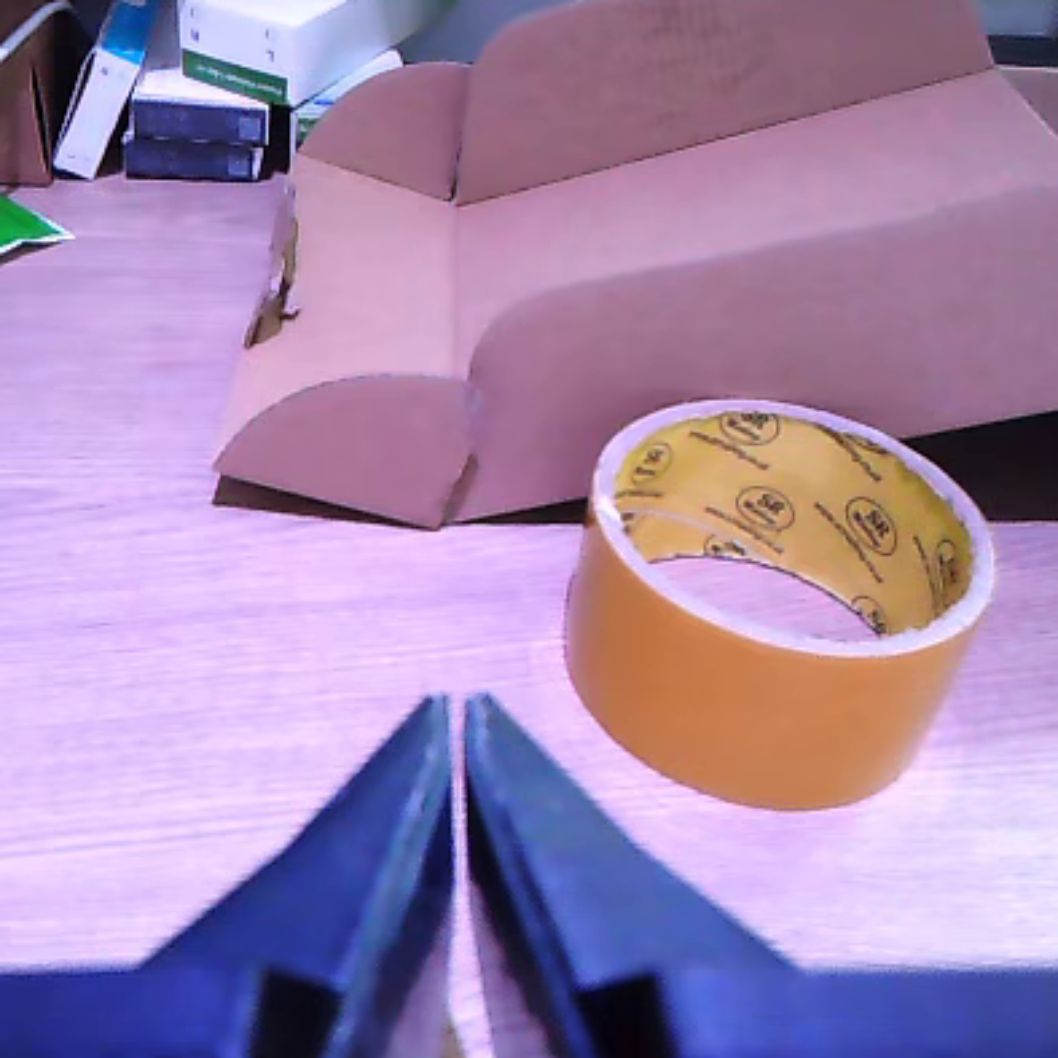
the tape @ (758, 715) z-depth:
24cm
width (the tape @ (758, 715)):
8cm
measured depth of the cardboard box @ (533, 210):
46cm
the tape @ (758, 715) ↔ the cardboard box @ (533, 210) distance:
27cm
